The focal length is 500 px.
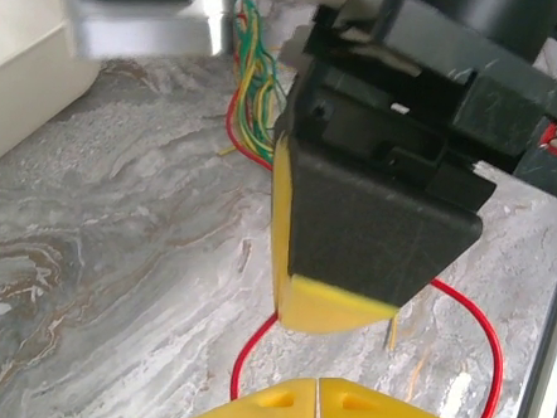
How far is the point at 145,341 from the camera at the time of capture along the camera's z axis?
0.285 metres

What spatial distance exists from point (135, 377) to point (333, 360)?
113mm

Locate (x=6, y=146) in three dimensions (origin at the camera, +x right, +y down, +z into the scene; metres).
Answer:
(-0.168, -0.039, 0.317)

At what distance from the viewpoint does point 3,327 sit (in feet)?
0.908

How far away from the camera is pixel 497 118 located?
0.332 feet

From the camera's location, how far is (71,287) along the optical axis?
29.3 centimetres

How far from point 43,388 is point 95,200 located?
0.380 feet

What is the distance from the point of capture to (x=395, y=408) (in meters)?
0.075

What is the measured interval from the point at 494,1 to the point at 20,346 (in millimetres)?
278

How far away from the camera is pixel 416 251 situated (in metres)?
0.135

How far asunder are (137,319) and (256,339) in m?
0.070

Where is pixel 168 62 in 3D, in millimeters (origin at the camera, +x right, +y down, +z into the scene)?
(-85, -113, 390)

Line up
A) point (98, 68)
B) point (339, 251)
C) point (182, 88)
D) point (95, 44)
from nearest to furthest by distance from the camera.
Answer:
point (95, 44) < point (339, 251) < point (98, 68) < point (182, 88)

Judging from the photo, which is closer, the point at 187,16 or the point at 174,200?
the point at 187,16

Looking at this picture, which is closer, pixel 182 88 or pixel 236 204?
pixel 236 204

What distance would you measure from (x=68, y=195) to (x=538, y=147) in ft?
0.943

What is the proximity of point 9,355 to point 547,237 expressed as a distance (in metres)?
0.367

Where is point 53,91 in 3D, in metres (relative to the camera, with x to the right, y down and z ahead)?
(-0.141, -0.074, 0.321)

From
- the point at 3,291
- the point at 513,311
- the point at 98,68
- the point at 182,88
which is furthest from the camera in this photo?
the point at 182,88

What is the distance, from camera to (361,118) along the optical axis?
12.8 cm

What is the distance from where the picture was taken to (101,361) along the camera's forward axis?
0.276m

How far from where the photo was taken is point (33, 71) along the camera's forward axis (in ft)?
0.960

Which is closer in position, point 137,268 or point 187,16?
point 187,16
